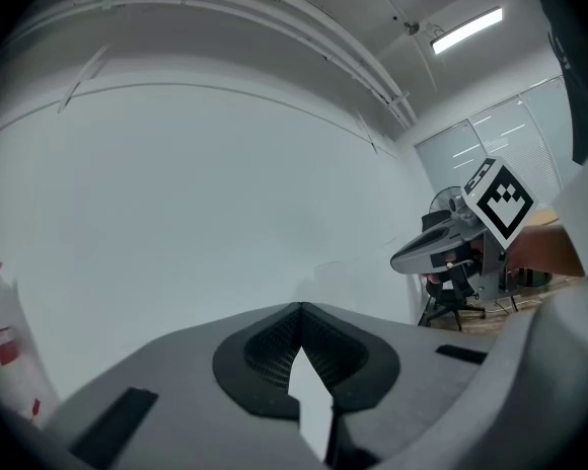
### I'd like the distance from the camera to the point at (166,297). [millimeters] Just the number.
373

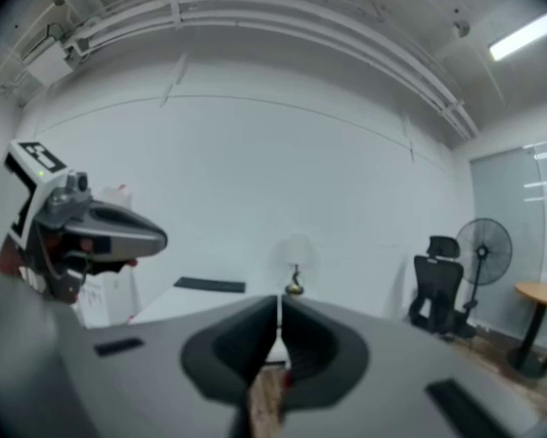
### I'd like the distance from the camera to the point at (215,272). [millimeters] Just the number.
985

